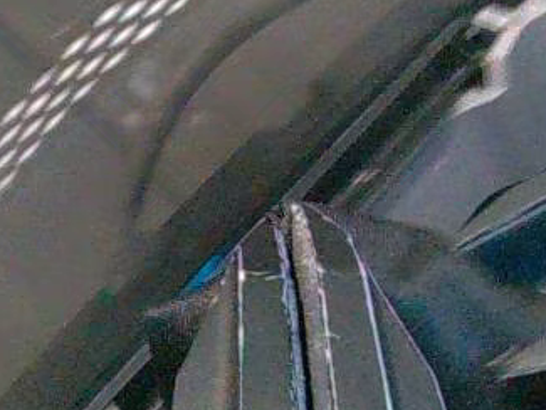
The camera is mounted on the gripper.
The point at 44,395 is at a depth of 12.8 inches.
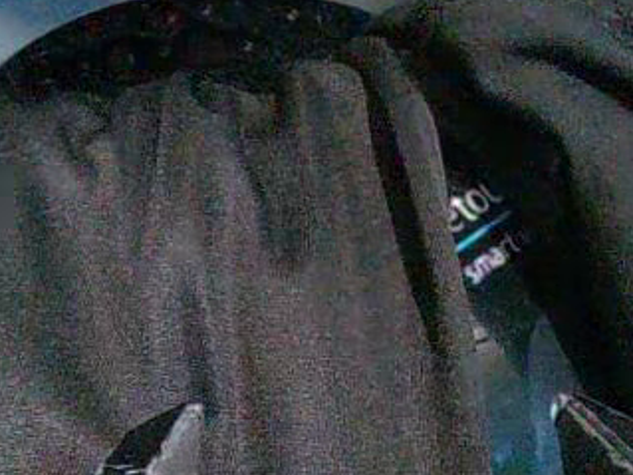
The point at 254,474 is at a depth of 4.4 inches.
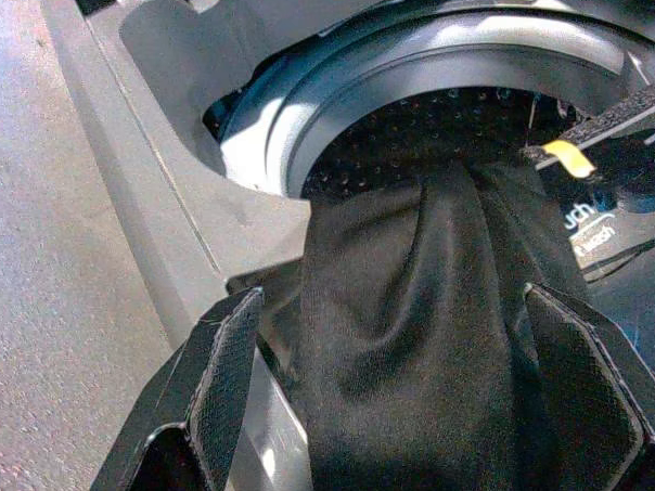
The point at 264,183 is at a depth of 14.6 inches.
